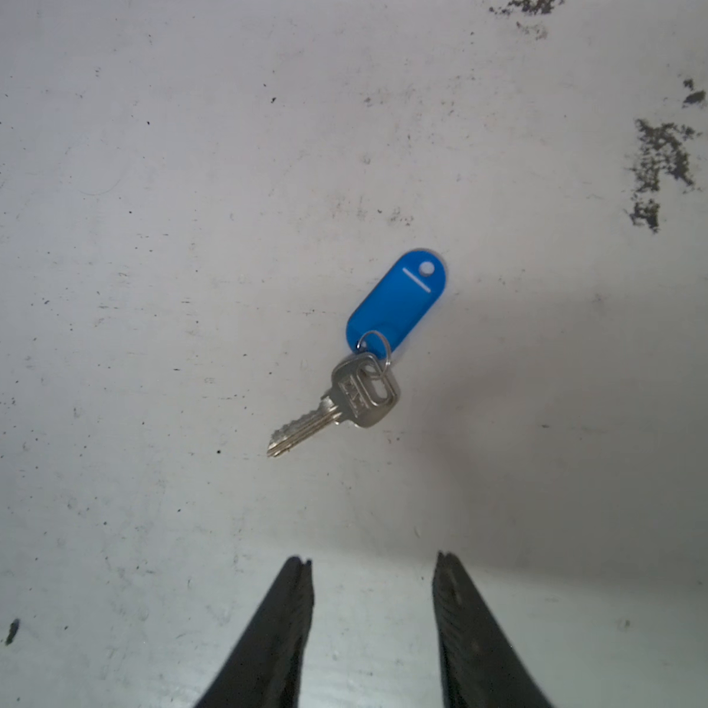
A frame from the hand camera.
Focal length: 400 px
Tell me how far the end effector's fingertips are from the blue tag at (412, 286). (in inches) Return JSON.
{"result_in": 3.9}
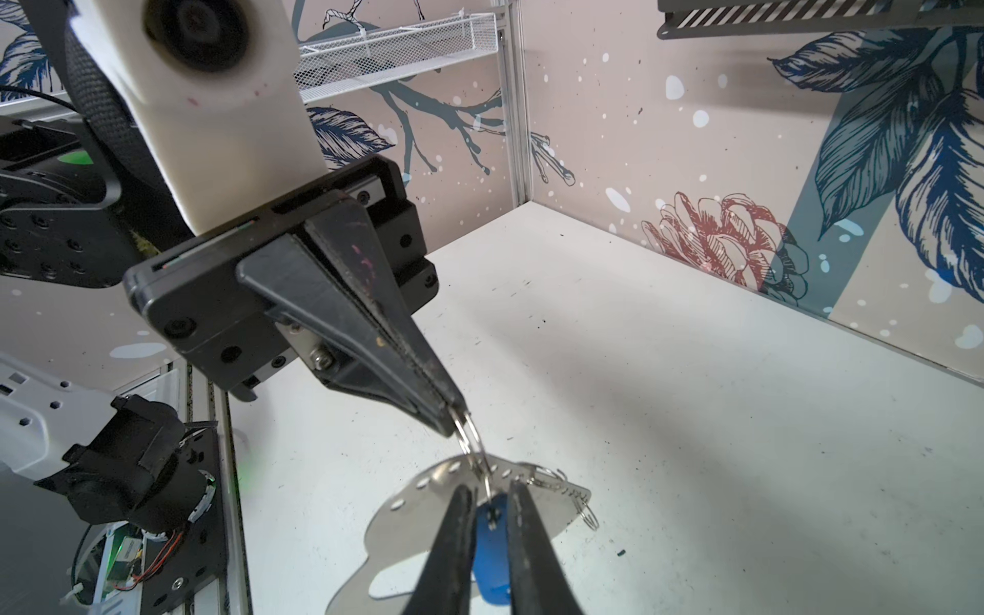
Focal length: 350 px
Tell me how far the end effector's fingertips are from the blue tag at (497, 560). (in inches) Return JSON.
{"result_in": 0.5}
